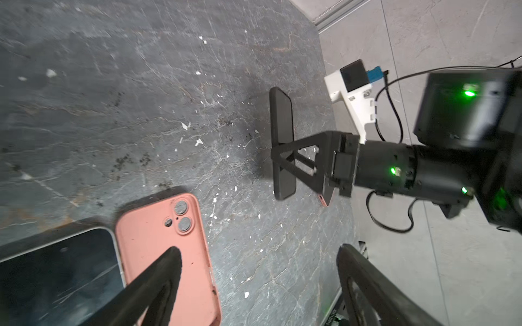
In its own frame, the gripper should go toward the bare phone seen at (283, 111) by three centimetres to the right and two centimetres up.
Depth-wise, along the approach, the bare phone seen at (283, 111) lies in front of the fingers by twenty centimetres.
For alignment with the pink phone case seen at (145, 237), the direction of travel is left.
Projected onto the approach axis, the distance from the fingertips to the pink phone case comes to six centimetres.
